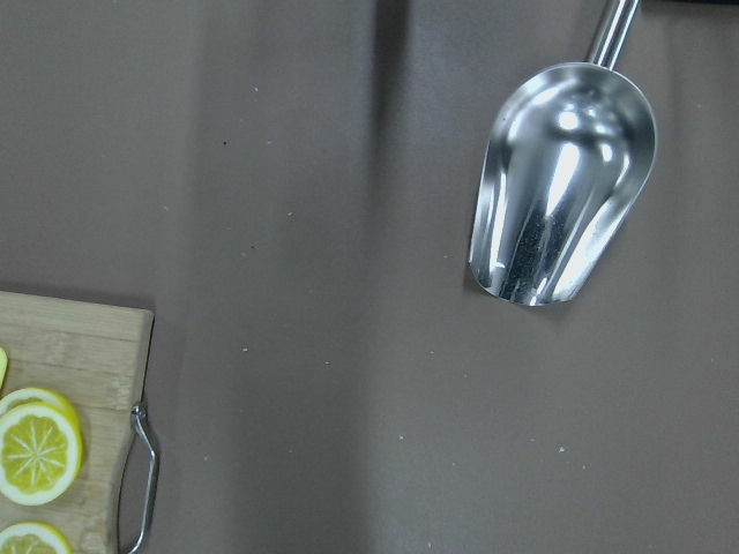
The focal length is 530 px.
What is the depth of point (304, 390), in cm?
35.4
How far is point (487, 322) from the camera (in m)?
0.353
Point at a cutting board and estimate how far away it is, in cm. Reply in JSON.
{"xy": [83, 351], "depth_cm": 34.5}
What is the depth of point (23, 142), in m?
0.376
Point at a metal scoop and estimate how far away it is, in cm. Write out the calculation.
Pixel: (573, 137)
Endpoints: (501, 110), (639, 191)
Span in pixels = sqrt((639 - 501)^2 + (191 - 110)^2) = 160 px
True span ≈ 9.7 cm
Distance = focal length * true span / span in pixels = 530 * 9.7 / 160 = 32.1 cm
